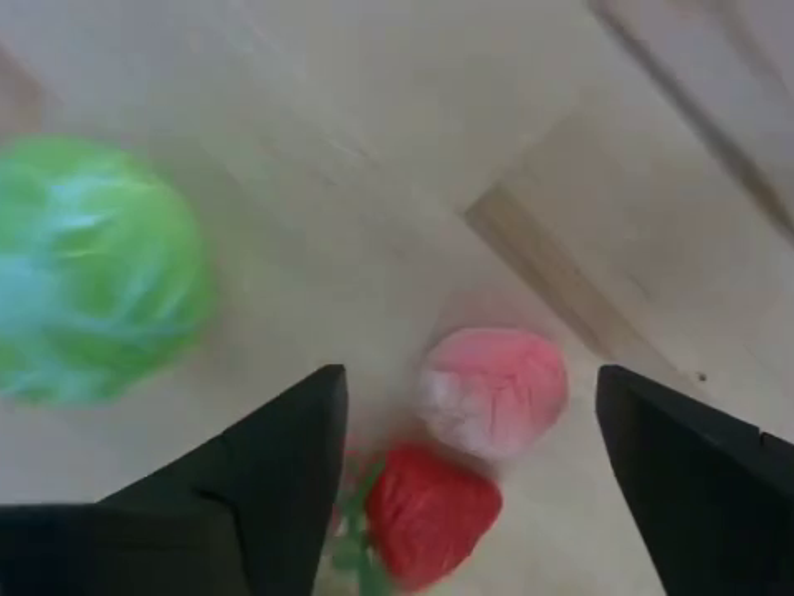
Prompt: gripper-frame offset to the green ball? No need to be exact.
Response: Travel 7 centimetres left, 3 centimetres up and 1 centimetre back.

